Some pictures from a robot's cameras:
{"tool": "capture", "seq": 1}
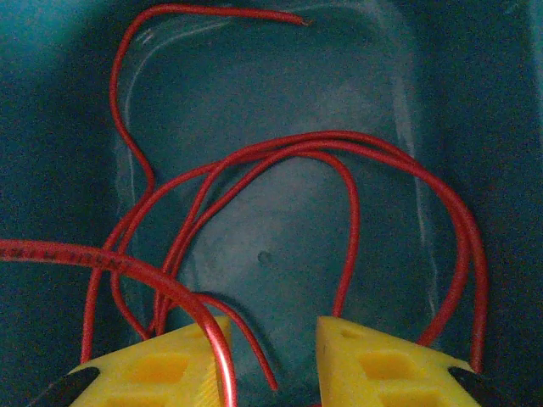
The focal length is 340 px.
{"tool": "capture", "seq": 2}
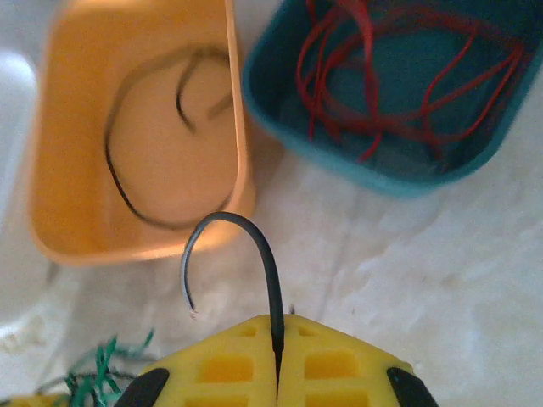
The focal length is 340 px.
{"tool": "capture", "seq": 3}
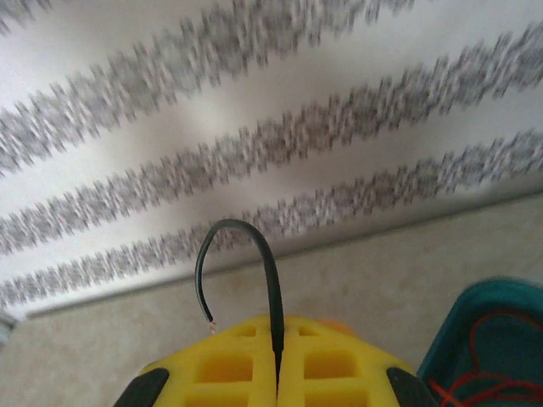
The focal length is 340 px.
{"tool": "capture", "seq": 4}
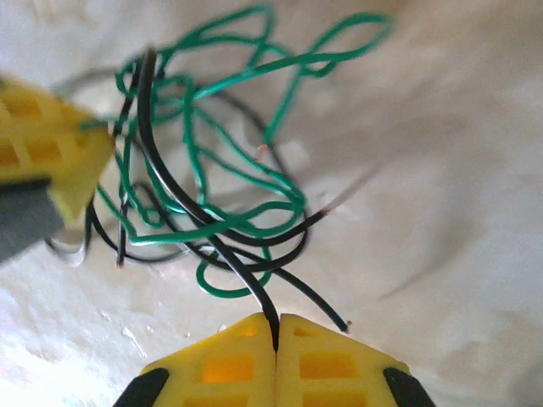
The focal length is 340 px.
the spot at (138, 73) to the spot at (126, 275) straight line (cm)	9.7
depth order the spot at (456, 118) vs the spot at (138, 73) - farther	spot at (138, 73)
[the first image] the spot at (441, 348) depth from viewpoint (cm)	11.9
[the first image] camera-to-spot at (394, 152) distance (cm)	12.2
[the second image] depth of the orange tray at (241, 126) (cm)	21.3
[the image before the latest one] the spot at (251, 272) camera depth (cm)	57.2
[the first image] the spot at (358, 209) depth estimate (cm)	12.8
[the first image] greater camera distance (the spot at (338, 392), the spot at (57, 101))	spot at (57, 101)
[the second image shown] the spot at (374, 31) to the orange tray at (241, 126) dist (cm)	15.9
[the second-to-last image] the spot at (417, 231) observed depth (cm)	49.8
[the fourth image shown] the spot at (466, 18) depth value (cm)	11.3
